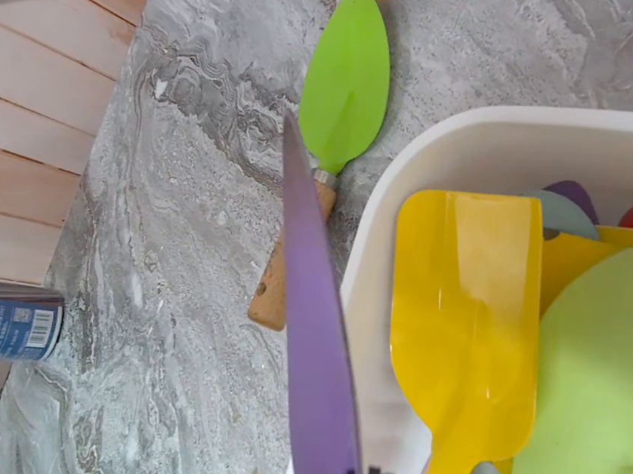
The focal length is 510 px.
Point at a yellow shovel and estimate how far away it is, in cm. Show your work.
Location: (467, 241)
Opposite edges: (400, 386), (536, 391)
Apparent size = sqrt((536 - 400)**2 + (391 - 386)**2) = 136 px
Physical size ~ 4.8 cm
Depth = focal length * physical size / apparent size = 510 * 4.8 / 136 = 18.0 cm
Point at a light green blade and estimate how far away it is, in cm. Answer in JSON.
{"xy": [347, 80], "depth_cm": 30.7}
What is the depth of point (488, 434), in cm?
17.2
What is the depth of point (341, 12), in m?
0.315
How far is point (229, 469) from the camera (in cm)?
30.7
